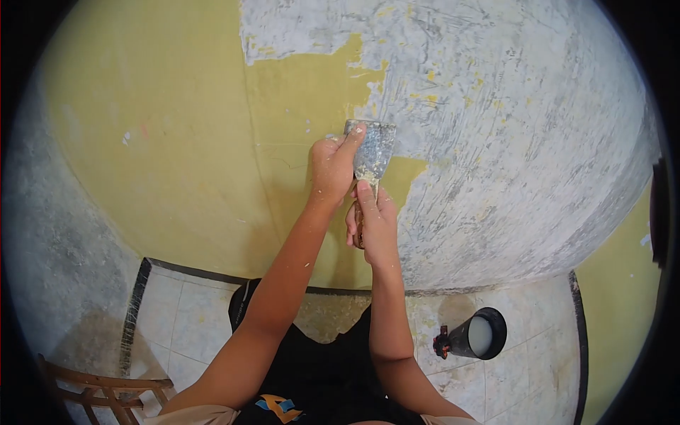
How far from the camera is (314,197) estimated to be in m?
0.307

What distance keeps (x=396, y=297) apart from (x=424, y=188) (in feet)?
0.725

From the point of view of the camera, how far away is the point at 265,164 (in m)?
0.384

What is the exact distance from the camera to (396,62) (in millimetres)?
232

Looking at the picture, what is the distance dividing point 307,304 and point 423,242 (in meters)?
0.610

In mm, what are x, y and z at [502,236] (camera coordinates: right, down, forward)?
(531, 73, 539)

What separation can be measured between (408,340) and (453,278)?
0.548 metres

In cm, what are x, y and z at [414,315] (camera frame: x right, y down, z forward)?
(37.7, 48.9, 90.4)

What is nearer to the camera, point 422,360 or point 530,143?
point 530,143

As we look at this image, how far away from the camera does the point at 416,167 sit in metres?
0.373

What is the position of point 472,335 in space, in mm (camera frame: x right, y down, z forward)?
(530, 473, 619)

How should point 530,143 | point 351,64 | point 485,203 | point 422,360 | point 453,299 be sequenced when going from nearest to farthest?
1. point 351,64
2. point 530,143
3. point 485,203
4. point 422,360
5. point 453,299

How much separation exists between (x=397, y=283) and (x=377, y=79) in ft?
1.005

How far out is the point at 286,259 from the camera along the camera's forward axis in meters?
0.322

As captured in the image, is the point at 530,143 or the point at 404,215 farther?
the point at 404,215

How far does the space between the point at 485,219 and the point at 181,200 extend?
809 millimetres

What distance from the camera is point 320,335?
0.840m

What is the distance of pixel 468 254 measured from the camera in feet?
2.033

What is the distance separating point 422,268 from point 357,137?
22.66 inches

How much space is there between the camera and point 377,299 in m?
0.350

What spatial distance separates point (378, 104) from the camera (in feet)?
0.936

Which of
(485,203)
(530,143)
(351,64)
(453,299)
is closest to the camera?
(351,64)
